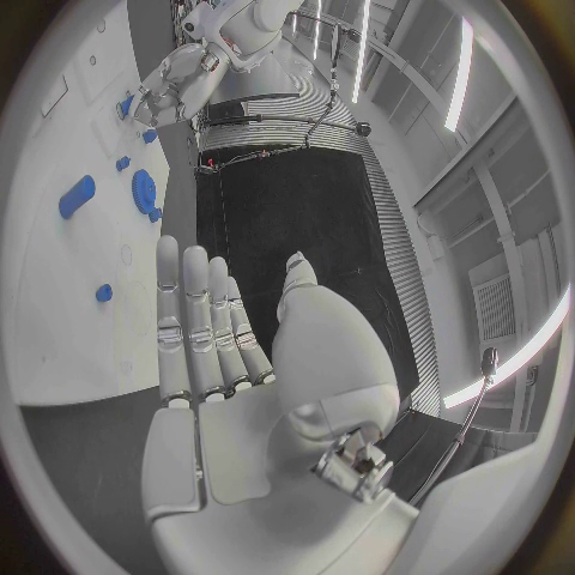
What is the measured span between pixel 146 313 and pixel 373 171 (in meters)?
1.943

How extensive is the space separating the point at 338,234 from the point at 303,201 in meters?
0.305

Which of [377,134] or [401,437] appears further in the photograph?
[377,134]

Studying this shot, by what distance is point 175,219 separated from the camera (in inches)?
14.21

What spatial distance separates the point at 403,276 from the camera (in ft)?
4.065

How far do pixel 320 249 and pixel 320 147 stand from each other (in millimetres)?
690

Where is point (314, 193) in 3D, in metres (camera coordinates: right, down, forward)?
(0.226, -0.527, 1.052)

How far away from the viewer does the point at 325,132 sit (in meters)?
1.270

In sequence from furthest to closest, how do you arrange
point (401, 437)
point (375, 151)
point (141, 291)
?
1. point (375, 151)
2. point (401, 437)
3. point (141, 291)

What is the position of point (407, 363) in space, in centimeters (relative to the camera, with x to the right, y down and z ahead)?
(104.9, 51.3, 105.3)

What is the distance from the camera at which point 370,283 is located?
3.708ft

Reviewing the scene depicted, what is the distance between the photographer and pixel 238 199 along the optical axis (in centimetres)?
91.0

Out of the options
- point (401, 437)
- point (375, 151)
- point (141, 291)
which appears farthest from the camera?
point (375, 151)

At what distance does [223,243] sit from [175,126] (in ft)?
1.889

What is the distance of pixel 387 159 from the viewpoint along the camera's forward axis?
1533 mm

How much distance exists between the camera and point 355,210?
114.3 cm

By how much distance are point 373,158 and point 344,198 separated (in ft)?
2.879

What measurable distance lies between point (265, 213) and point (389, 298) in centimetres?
109.3

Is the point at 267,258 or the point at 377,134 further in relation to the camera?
the point at 377,134

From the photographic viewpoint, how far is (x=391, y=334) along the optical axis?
107.3cm

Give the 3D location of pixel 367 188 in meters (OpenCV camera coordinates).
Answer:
(0.739, -0.687, 1.197)

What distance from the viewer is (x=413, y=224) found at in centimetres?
141.6

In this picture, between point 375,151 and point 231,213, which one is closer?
point 231,213
